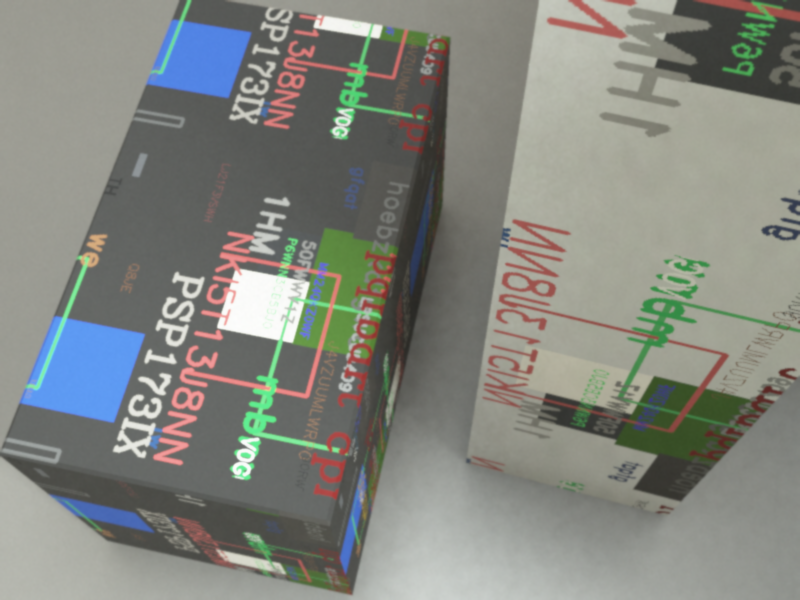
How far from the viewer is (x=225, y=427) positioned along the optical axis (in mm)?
195

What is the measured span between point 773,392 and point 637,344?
26mm

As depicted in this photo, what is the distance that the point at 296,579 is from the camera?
0.825 ft

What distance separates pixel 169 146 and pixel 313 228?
0.126 feet

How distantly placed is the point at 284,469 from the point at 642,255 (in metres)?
0.080

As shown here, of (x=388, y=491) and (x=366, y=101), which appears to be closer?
(x=366, y=101)

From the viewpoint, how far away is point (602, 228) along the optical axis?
0.486 feet

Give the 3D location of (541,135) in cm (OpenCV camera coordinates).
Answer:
(1.8, -2.1, 13.2)

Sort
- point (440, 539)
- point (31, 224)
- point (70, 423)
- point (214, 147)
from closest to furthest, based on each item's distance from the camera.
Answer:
point (70, 423)
point (214, 147)
point (440, 539)
point (31, 224)

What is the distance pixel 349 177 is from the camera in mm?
218

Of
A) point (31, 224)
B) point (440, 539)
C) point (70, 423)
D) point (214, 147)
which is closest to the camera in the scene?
point (70, 423)

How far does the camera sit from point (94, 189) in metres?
0.308

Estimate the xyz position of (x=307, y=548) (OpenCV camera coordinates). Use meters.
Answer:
(-0.019, 0.052, 0.211)

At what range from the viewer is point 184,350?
0.201 m

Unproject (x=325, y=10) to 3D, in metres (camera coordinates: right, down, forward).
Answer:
(-0.025, -0.096, 0.337)

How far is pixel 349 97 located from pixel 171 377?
0.074 meters

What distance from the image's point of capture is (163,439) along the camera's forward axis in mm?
194

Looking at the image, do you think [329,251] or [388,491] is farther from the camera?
[388,491]

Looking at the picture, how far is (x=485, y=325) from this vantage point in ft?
0.943

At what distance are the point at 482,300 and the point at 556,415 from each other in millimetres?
75

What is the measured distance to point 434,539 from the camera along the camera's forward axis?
26.2 centimetres

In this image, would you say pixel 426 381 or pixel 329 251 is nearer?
pixel 329 251

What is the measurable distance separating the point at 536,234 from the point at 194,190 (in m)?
0.091
